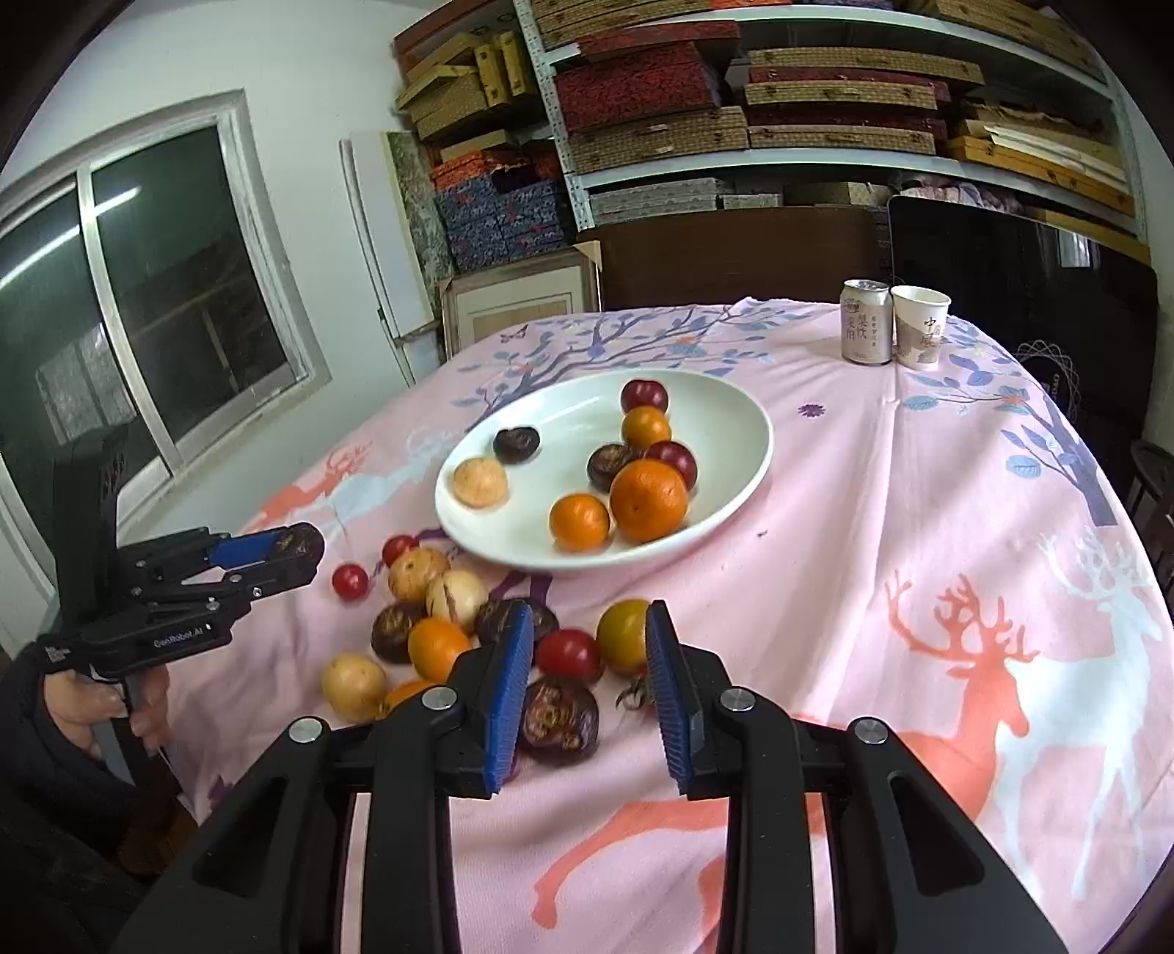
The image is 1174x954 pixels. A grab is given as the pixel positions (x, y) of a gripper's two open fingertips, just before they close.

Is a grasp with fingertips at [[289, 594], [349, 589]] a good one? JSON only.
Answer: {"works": false, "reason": "finger_hits_object"}

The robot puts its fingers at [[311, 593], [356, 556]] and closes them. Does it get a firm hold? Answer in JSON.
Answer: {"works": false, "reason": "misses"}

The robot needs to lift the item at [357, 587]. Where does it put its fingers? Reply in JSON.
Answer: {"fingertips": [[329, 604], [378, 566]]}

